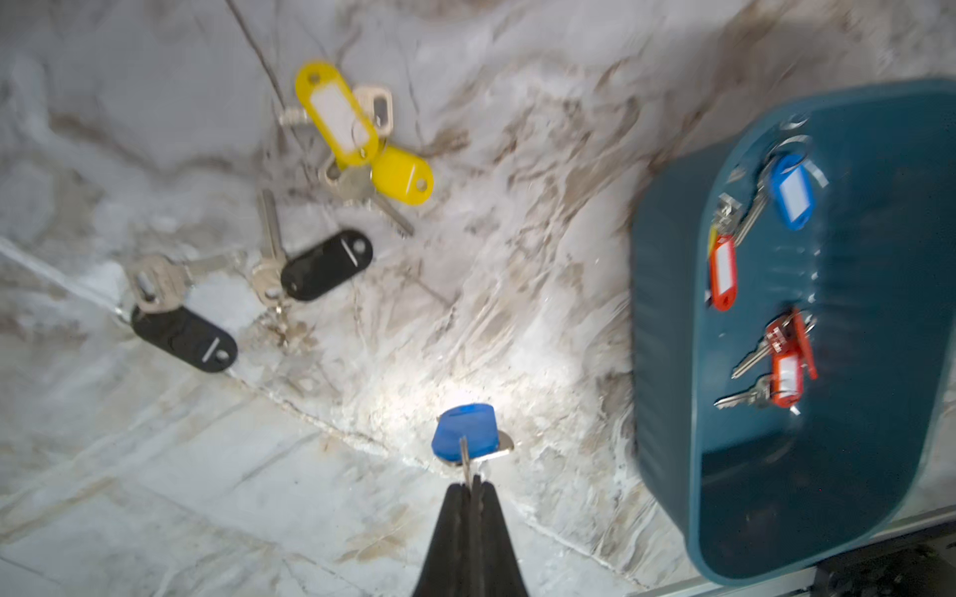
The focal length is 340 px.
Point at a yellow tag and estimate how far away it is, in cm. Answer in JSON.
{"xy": [326, 98], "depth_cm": 15.3}
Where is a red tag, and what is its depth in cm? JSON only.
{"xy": [725, 253], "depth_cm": 21.0}
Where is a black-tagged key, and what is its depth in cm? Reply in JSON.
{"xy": [340, 257], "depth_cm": 17.3}
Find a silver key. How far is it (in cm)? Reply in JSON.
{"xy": [267, 272], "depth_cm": 17.2}
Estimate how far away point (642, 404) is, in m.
0.217
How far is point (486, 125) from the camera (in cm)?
17.5
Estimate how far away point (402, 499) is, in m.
0.217
